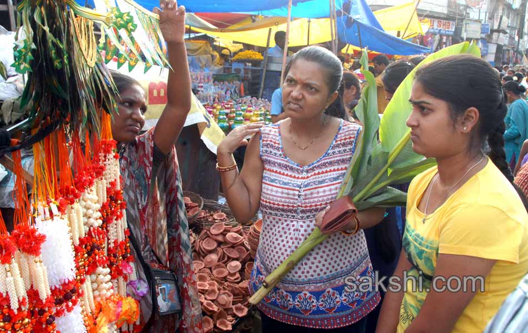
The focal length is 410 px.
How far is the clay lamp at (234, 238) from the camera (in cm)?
342.4
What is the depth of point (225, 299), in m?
2.740
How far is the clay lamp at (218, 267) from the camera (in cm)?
317.4
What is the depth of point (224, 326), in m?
2.576
